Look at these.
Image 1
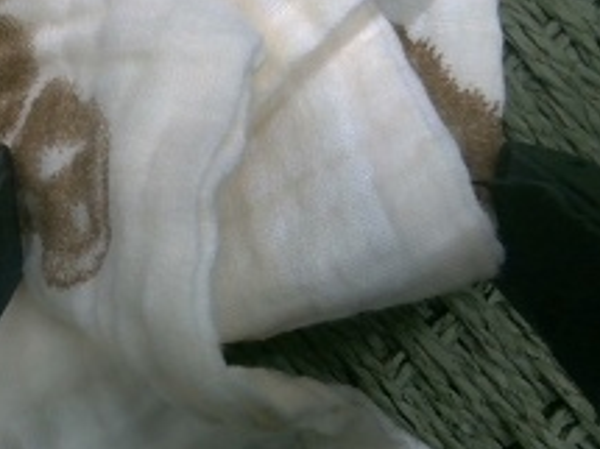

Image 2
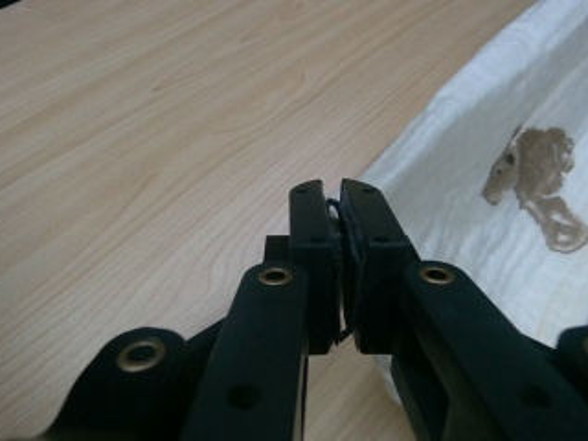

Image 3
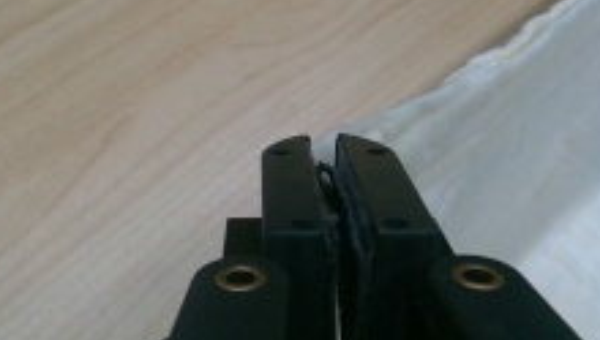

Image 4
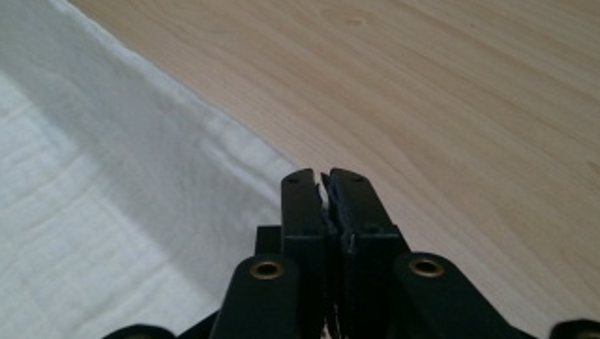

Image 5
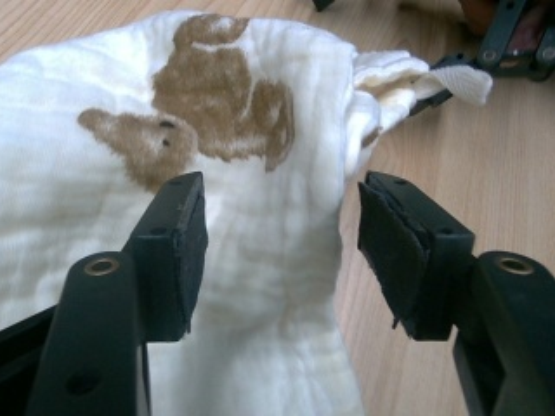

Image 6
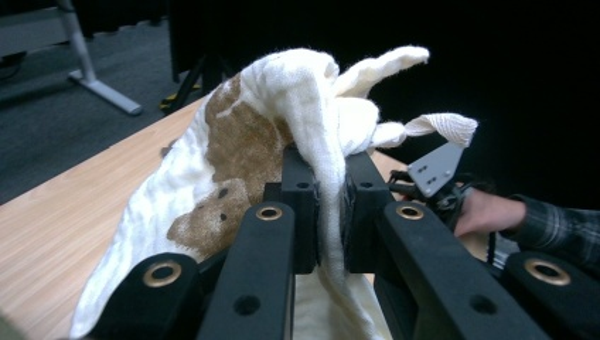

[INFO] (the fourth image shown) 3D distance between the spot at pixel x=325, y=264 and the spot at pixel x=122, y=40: 23.5 cm
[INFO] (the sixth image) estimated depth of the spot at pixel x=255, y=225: 7.1 cm
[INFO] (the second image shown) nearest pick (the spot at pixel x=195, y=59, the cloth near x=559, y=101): The cloth near x=559, y=101
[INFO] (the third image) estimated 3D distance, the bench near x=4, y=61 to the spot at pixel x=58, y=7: 2.8 cm
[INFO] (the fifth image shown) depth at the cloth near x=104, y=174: 14.4 cm
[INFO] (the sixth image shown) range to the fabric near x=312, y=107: 9.5 cm
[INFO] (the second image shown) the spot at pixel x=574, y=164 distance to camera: 21.6 cm
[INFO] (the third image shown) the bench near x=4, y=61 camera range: 20.0 cm
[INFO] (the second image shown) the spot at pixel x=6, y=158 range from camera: 24.9 cm
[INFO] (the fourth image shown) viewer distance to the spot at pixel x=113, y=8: 27.2 cm
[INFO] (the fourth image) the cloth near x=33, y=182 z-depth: 19.6 cm
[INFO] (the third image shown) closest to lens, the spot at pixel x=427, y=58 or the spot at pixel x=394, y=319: The spot at pixel x=394, y=319
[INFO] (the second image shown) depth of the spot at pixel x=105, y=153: 24.7 cm
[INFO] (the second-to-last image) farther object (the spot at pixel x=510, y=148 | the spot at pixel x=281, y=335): The spot at pixel x=510, y=148
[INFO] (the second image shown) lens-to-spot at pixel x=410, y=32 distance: 29.4 cm
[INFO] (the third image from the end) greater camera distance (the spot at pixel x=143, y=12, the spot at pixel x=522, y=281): The spot at pixel x=143, y=12
